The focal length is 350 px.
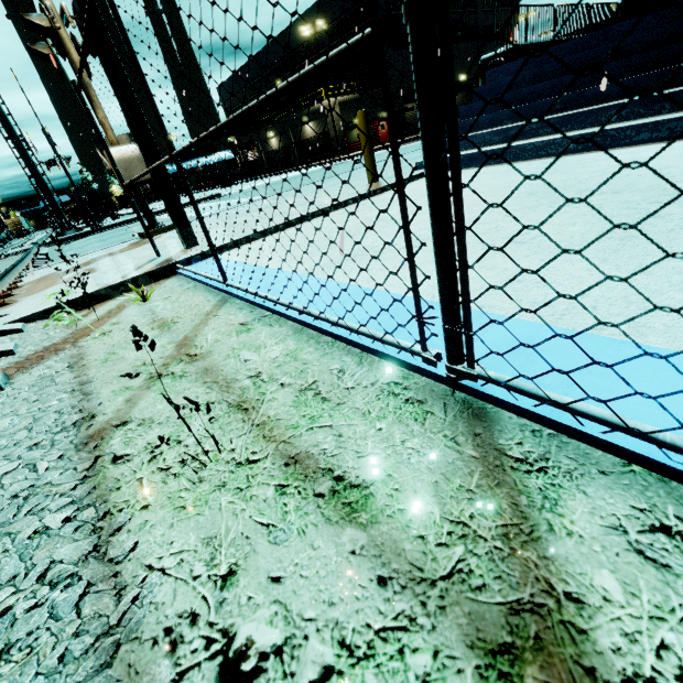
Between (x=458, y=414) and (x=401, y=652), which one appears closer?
(x=401, y=652)

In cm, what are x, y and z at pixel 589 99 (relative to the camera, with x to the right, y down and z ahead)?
(370, -360, 518)

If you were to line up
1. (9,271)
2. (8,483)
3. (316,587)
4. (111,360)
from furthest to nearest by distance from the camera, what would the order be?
(9,271), (111,360), (8,483), (316,587)

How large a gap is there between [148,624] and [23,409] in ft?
5.40

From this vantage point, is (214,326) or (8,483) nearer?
(8,483)

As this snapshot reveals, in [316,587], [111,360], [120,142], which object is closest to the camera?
[316,587]

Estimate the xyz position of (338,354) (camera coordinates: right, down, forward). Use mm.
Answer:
(-12, 61, 1718)

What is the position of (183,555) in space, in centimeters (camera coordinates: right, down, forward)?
(-43, 59, 98)

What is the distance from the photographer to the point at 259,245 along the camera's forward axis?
444 centimetres

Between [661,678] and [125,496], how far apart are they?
1423 mm

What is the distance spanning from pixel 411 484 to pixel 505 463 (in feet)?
0.87

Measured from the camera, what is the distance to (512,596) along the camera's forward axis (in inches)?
28.3

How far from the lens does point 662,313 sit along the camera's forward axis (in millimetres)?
1319

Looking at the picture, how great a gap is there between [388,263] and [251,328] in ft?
3.59

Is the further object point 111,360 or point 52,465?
point 111,360

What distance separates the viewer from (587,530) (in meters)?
0.79

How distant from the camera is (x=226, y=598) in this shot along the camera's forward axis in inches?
33.4

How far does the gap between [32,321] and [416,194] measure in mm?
4812

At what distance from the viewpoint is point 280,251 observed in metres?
3.82

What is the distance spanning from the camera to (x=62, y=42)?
6356 mm

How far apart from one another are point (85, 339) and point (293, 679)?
302 cm

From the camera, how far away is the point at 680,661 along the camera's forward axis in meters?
0.59

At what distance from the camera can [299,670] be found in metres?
0.70
